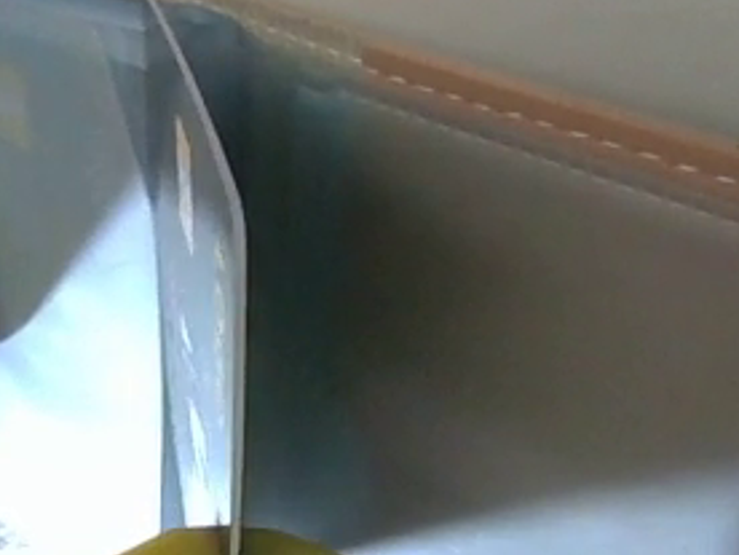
Question: What's the camera's distance to the spot at [641, 328]? A rough figure will do. Reply in plain English.
Answer: Somewhere near 4 in.

Question: Is the spot at [1, 1] more distant from the camera than 3 in? (yes/no)
Answer: Yes.

Question: What's the distance from my viewpoint to the spot at [215, 328]? A rough figure will do. Reply in plain English.
Answer: The spot at [215, 328] sits about 4 in away.

Question: Could you estimate how far the spot at [606, 392] is from the camera? A rough figure will do. Reply in plain English.
Answer: Estimated at 4 in.

Question: distance camera the spot at [609, 545]
A rough figure will do. Reply in plain English.
Answer: About 4 in.

